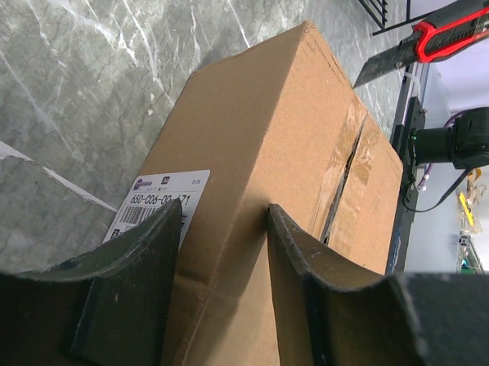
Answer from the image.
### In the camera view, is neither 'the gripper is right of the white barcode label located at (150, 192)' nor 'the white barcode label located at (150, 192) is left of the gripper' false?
Yes.

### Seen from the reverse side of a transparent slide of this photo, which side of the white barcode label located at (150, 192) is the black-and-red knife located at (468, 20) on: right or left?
Left.

